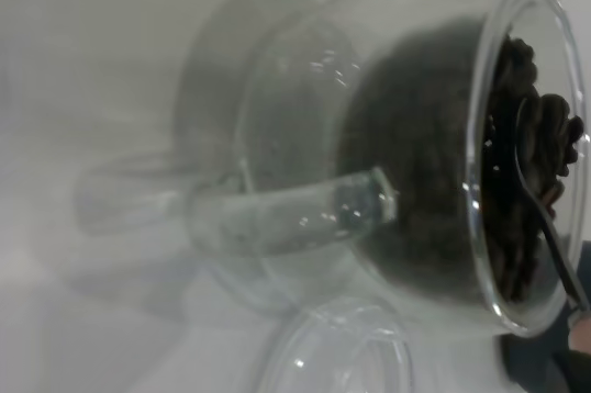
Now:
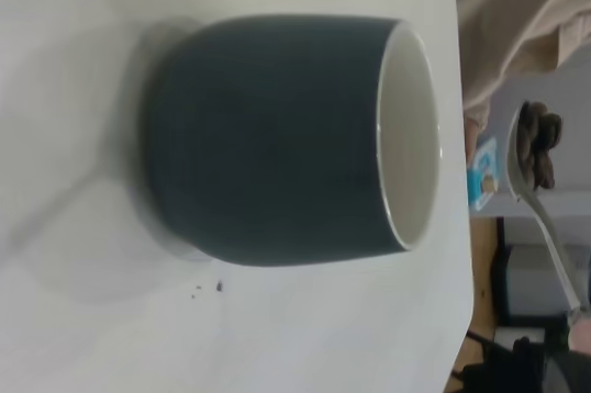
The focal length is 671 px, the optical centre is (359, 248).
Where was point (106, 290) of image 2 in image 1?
out of view
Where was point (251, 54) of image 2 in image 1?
out of view
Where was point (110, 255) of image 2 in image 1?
[479, 375]
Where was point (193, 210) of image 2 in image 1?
[534, 357]
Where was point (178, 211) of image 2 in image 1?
[522, 356]
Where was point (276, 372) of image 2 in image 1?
out of view
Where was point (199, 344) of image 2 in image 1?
out of view
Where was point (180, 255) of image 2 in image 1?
[505, 388]
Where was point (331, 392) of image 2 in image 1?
out of view
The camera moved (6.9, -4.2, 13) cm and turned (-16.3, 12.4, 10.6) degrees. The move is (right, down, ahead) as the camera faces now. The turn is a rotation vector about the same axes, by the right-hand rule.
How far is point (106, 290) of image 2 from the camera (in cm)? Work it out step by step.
In image 1: out of view, so can't triangulate
Depth by eye ≈ 22.0 cm
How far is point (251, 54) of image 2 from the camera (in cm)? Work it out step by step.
In image 1: out of view, so can't triangulate
Depth by eye ≈ 21.6 cm
